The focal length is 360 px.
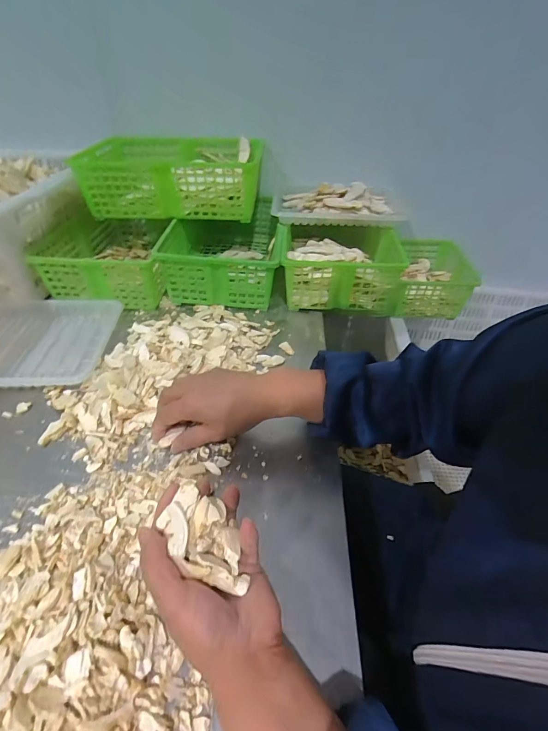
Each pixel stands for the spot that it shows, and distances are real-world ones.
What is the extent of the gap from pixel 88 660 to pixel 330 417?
286 mm

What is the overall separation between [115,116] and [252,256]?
43.7 cm

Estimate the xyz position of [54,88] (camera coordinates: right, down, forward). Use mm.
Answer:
(-474, -597, 771)

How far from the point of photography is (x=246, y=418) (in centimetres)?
39.8

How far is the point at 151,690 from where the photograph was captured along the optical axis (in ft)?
0.896

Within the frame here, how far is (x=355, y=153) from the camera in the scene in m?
0.757

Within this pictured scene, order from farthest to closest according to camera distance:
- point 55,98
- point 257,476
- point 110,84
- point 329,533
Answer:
point 55,98, point 110,84, point 257,476, point 329,533

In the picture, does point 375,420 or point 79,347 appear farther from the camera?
point 79,347

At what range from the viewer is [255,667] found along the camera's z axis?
0.247 metres

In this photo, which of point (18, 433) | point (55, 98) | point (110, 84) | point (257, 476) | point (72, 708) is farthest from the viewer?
point (55, 98)

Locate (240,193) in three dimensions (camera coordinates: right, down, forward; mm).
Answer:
(-64, -328, 682)

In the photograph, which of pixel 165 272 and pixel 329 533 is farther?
pixel 165 272

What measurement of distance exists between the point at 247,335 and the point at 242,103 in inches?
15.41

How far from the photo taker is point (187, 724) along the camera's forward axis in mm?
259

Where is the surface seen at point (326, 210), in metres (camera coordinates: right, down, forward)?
(0.105, -0.308, 0.711)

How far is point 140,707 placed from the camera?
0.863 ft

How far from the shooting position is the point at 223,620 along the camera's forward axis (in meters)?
0.257

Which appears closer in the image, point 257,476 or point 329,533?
point 329,533

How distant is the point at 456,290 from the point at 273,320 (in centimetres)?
42.8

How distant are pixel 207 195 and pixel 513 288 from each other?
83.2 centimetres

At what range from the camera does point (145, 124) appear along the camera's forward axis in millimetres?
795

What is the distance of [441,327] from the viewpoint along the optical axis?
1.035m

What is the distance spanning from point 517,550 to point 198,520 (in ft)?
0.736
